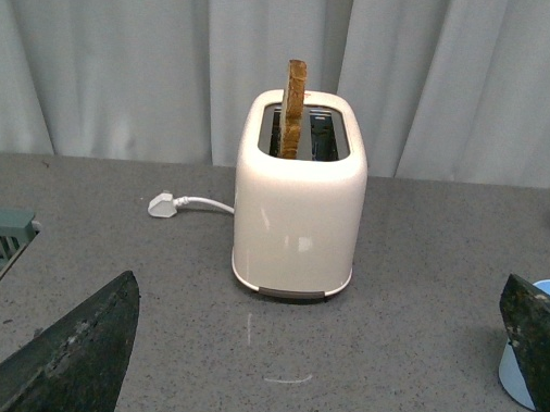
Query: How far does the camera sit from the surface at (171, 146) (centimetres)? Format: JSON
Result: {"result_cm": 73.2}
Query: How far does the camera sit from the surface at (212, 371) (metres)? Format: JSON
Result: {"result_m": 0.405}
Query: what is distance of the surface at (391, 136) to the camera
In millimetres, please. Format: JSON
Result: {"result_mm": 700}
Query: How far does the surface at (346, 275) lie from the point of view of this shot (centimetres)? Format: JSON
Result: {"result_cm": 48.0}
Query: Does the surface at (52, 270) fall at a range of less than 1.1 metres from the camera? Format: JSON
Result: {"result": true}
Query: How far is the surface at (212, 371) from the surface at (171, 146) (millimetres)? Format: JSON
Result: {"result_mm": 431}
